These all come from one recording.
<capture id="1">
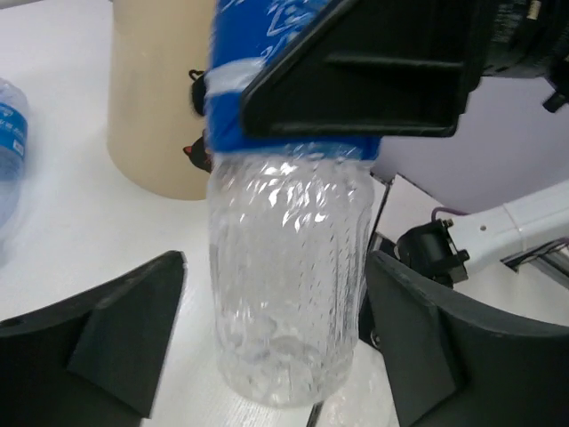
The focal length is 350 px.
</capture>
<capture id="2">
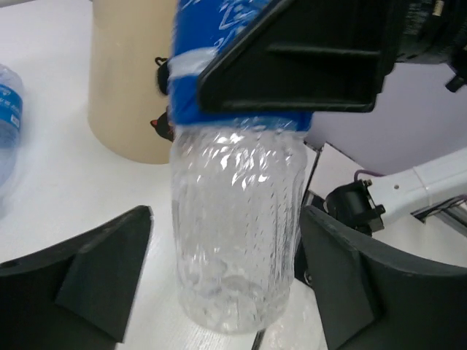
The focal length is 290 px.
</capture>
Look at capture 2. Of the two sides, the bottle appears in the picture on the left.
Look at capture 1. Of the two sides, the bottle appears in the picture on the left.
